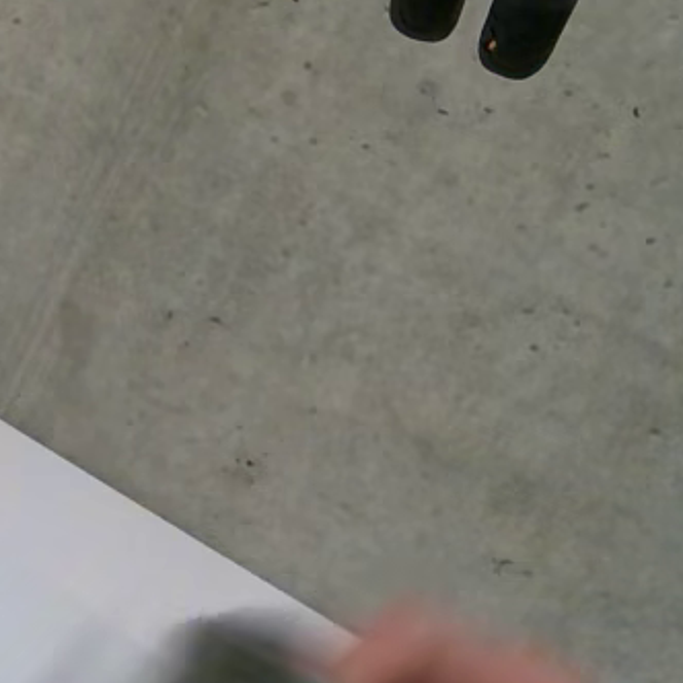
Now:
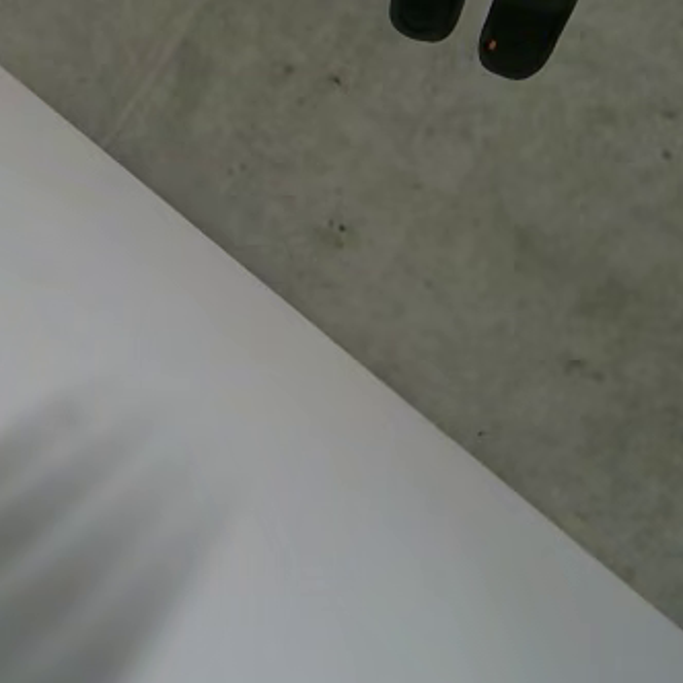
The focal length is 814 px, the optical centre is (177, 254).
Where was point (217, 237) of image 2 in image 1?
[128, 490]
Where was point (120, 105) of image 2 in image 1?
[10, 371]
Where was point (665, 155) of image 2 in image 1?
[533, 348]
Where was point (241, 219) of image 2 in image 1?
[149, 468]
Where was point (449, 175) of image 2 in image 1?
[341, 396]
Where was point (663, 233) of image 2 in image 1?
[550, 422]
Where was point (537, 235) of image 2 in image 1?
[436, 442]
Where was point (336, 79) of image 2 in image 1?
[215, 319]
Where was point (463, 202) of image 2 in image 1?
[360, 420]
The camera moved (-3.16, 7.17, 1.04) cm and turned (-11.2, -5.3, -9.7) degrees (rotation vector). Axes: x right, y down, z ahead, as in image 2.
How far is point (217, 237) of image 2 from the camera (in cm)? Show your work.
In image 1: (128, 490)
Lens distortion: small
Without the rotation = (128, 490) rotated by (11.2, 5.3, 9.7) degrees = (179, 320)
Disparity in y = 320 - 237 = 83 px
Pixels from centre = 320 - 254 = 66 px
Depth = (focal length × move down - pixels from centre × move ahead) / disparity = (814 × 7.17 - 66 × 1.04) / 83 = (5836.38 - 68.64) / 83 = 5767.74 / 83 = 69.5 cm
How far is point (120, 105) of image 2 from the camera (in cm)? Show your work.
In image 1: (10, 371)
Lens distortion: small
Without the rotation = (10, 371) rotated by (11.2, 5.3, 9.7) degrees = (84, 188)
Disparity in y = 188 - 105 = 83 px
Pixels from centre = 188 - 254 = -66 px
Depth = (focal length × move down - pixels from centre × move ahead) / disparity = (814 × 7.17 - (-66) × 1.04) / 83 = (5836.38 - (-68.64)) / 83 = 5905.02 / 83 = 71.1 cm
